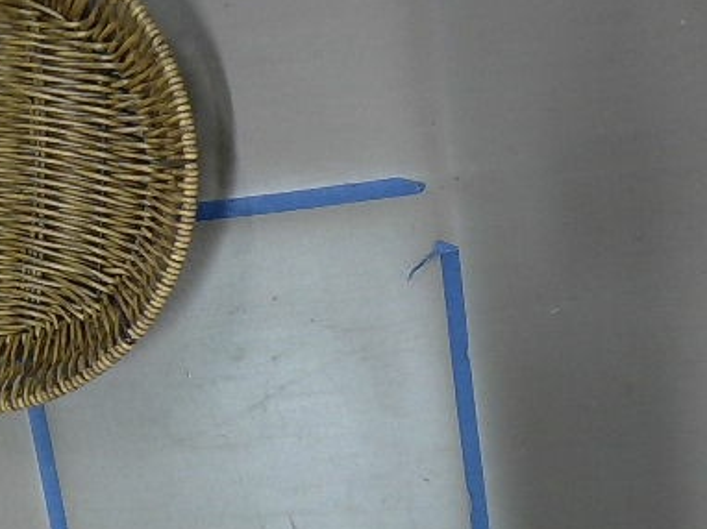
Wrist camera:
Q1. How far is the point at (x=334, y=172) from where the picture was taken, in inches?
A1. I'd say 17.6 inches.

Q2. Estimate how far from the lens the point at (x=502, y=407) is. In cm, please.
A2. 44.8 centimetres.

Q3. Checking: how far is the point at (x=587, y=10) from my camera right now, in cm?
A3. About 42.2 centimetres from the camera.

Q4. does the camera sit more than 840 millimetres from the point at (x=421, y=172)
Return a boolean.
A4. False

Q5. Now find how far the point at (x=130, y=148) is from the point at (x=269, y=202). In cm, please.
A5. Straight line: 7.3 centimetres.

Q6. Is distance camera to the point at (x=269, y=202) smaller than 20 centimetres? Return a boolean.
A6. False

